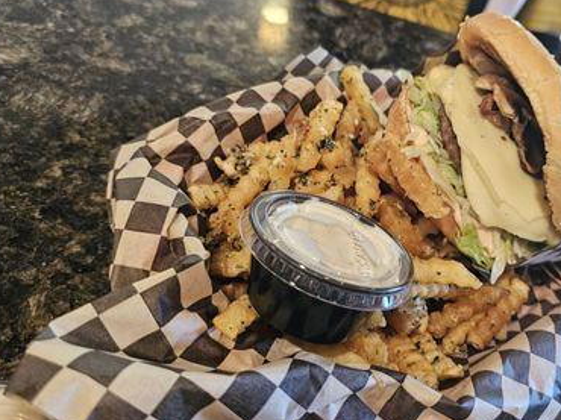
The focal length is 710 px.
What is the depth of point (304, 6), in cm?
50.8
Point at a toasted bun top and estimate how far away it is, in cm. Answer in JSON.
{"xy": [545, 106], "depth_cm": 32.0}
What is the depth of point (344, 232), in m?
0.288
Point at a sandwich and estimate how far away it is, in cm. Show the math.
Pixel: (492, 146)
Endpoints: (470, 18), (510, 264)
Size in the image = √((510 − 470)² + (264 − 18)²) = 249 px
Actual size ≈ 12.0 cm
Distance = focal length × actual size / size in the image = 710 × 12.0 / 249 = 34.2 cm
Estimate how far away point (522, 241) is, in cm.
34.6
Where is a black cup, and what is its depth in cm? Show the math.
Pixel: (313, 285)
Endpoints: (243, 238), (393, 308)
Size in the image = √((393 − 243)² + (308 − 238)²) = 166 px
Actual size ≈ 6.2 cm
Distance = focal length × actual size / size in the image = 710 × 6.2 / 166 = 26.5 cm
